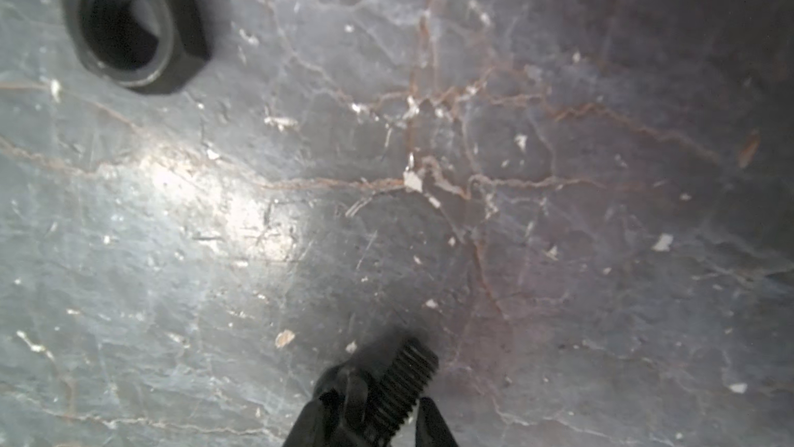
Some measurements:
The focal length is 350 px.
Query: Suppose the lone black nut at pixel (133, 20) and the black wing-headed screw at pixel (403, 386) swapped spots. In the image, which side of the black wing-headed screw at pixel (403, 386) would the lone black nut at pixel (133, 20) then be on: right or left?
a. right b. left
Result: a
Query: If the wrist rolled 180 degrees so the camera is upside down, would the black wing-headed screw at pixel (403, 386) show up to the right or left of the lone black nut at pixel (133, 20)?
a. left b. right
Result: a
